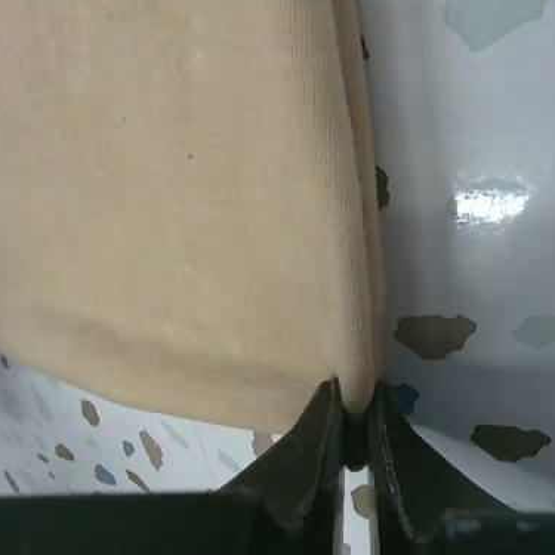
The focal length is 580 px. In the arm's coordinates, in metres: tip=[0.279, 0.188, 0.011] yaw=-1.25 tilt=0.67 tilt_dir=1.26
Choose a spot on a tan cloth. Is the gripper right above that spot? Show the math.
Tan cloth: at (125, 163)
Going straight down, the gripper lands at: (362, 392)
Offset right in the image ≈ -0.070 m
Offset up in the image ≈ 0.053 m
Image right, in the arm's axes = (cos(yaw), sin(yaw)) = (cos(-1.25), sin(-1.25)) = (0.315, -0.949)
Image up, in the arm's axes = (-sin(yaw), cos(yaw)) = (0.949, 0.315)
Move = offset right * image right + offset up * image up = -0.070 * (0.315, -0.949) + 0.053 * (0.949, 0.315) = (0.028, 0.083) m
Target = tip + move = (0.279, 0.188) + (0.028, 0.083) = (0.307, 0.271) m
Length of the move = sqrt(0.028^2 + 0.083^2) = 0.088 m
Lined up (within 0.02 m)? 0.088 >= 0.02, so no
